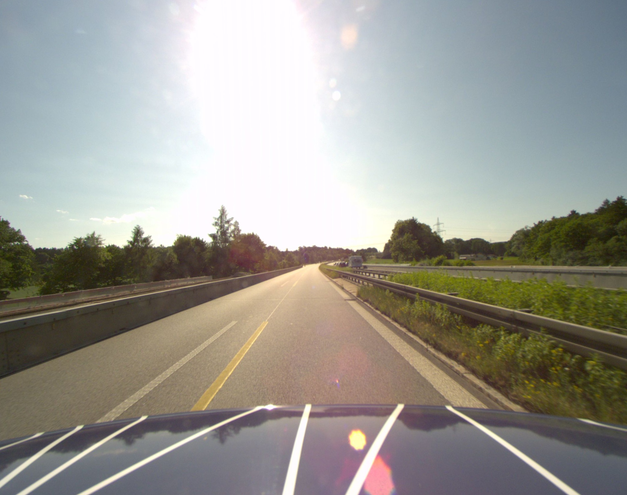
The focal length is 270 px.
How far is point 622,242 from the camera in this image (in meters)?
72.4

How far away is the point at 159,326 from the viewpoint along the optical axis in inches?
298

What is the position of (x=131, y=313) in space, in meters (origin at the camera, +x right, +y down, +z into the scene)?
(-4.73, 1.72, 6.86)

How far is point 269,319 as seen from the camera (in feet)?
26.7

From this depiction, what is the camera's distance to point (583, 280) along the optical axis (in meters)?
11.6

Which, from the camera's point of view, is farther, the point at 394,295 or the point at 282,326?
the point at 394,295

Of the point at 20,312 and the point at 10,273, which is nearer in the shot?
the point at 20,312

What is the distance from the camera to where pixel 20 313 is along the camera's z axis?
10.3 meters

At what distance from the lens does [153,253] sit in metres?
49.2

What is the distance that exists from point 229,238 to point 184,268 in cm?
2772

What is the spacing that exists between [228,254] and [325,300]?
3496 cm

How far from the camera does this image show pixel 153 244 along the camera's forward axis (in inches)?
1919

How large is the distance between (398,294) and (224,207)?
40.6m

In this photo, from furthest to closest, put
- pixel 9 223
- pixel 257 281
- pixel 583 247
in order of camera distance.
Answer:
1. pixel 583 247
2. pixel 9 223
3. pixel 257 281

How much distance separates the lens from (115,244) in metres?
42.2

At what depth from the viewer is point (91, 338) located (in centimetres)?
547

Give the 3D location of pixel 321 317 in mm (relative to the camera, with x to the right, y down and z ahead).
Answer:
(224, 2196, 8449)

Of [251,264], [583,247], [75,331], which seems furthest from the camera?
[583,247]

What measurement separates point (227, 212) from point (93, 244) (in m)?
18.1

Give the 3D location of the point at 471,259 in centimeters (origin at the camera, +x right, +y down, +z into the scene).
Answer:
(1939, 157, 3409)

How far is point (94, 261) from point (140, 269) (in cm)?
1126

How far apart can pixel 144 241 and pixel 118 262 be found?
7.87m
